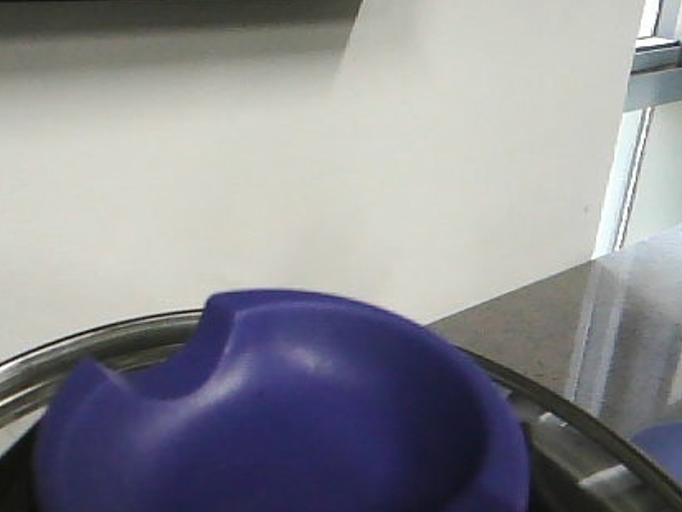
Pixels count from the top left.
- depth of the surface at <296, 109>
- 22.0 in
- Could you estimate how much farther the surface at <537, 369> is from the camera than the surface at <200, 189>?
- 6.6 in
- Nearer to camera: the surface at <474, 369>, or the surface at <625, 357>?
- the surface at <474, 369>
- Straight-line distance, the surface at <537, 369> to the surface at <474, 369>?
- 23.6 in
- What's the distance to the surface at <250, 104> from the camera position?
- 20.9 in
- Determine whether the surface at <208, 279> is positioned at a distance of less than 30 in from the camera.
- yes
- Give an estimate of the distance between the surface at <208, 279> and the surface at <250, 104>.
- 4.8 in
